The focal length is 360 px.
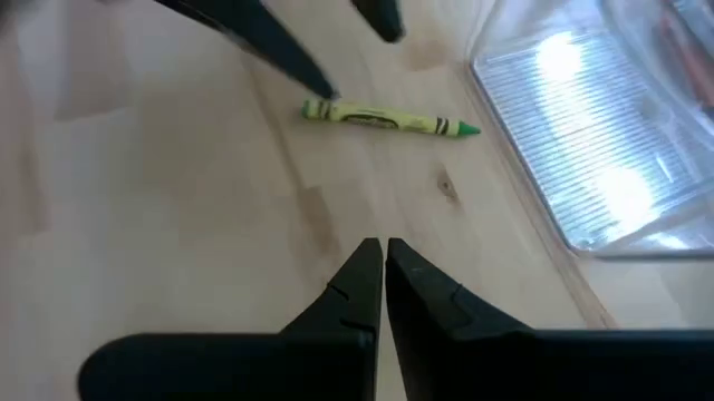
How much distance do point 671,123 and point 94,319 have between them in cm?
32.2

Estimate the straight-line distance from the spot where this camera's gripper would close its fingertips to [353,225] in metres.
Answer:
0.061

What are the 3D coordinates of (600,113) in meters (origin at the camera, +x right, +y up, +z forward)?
(0.147, 0.051, 0.215)

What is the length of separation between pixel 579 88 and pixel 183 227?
23.3cm

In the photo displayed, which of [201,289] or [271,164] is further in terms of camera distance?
[271,164]

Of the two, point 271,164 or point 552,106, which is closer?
point 271,164

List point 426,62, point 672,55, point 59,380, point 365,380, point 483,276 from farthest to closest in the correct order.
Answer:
point 672,55 → point 426,62 → point 483,276 → point 59,380 → point 365,380

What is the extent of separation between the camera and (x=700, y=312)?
0.185 m

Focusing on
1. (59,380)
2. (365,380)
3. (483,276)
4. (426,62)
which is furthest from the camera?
(426,62)

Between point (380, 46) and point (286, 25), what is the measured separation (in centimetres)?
5.3

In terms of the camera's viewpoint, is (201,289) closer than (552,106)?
Yes

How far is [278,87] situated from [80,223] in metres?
0.106

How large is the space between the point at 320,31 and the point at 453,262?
14.2 centimetres

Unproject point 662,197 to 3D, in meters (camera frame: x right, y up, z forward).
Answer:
(0.174, 0.000, 0.202)

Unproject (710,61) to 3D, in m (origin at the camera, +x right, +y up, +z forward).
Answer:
(0.242, 0.092, 0.244)

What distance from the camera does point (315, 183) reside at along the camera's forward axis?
0.172 meters

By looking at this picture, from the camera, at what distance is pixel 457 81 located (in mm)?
204

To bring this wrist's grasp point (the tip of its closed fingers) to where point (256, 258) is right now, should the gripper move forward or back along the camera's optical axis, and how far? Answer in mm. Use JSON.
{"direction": "forward", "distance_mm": 48}

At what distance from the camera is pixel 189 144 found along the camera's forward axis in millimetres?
167

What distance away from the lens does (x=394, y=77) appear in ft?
0.651

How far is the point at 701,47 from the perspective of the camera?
24.8cm

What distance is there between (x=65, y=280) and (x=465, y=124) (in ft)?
0.639

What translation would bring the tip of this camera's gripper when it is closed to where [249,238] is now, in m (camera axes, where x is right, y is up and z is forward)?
(-0.057, 0.000, 0.050)

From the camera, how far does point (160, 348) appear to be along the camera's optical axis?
0.110 ft

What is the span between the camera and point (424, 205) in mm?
178

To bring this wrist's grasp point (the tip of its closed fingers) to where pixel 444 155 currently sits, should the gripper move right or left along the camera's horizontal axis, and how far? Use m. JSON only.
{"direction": "right", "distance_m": 0.036}

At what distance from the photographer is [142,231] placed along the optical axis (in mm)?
152
